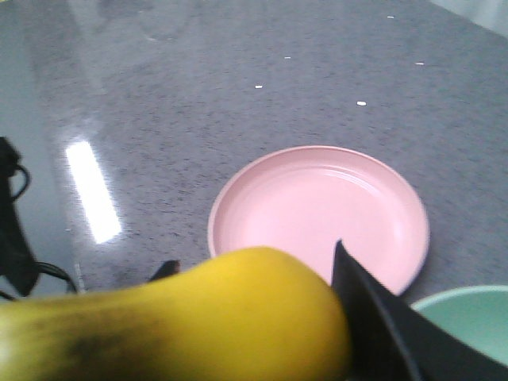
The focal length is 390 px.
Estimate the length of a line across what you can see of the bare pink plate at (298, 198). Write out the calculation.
Physical span ≈ 19.2 cm
Edge pixels: (222, 189), (429, 237)
Apparent span = sqrt((429 - 222)^2 + (237 - 189)^2) = 212 px
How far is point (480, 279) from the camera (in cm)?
32.7
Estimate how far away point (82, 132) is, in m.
0.516
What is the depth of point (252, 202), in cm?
40.0
